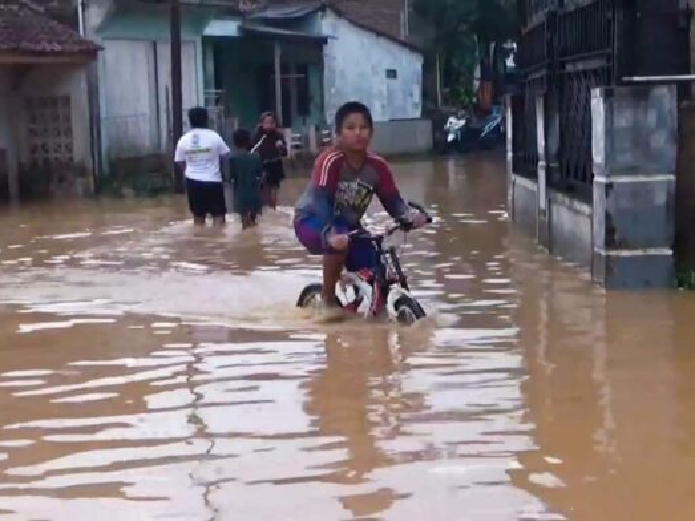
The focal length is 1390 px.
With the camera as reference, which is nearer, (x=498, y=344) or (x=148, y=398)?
(x=148, y=398)

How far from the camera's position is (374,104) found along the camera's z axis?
38793mm

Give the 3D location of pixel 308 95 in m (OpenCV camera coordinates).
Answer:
(-1.01, -4.34, 36.52)

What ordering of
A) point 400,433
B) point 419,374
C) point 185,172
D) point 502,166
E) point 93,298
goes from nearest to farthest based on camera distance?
1. point 400,433
2. point 419,374
3. point 93,298
4. point 185,172
5. point 502,166

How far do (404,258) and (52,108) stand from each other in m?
12.0

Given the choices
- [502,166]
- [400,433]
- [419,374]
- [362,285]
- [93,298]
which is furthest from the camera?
[502,166]

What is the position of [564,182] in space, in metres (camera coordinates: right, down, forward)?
(2.03, -0.73, 13.04)

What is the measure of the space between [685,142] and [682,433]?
4.63 m

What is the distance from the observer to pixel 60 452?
592cm

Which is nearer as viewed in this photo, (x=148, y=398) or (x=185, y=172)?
(x=148, y=398)

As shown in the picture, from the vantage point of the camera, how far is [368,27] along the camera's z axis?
1487 inches

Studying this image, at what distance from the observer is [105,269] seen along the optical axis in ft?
41.1

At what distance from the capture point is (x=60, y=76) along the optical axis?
2324cm

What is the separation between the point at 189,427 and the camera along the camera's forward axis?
6320 millimetres

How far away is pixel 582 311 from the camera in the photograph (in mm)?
9449

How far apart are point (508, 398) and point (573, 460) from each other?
114 cm

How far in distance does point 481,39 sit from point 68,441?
1533 inches

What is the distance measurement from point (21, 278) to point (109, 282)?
90 cm

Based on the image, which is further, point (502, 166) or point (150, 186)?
point (502, 166)

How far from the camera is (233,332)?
8.86 m

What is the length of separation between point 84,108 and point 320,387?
17294mm

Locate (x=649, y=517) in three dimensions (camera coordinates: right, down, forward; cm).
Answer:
(107, 92, 497)

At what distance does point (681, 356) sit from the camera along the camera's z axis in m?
7.80
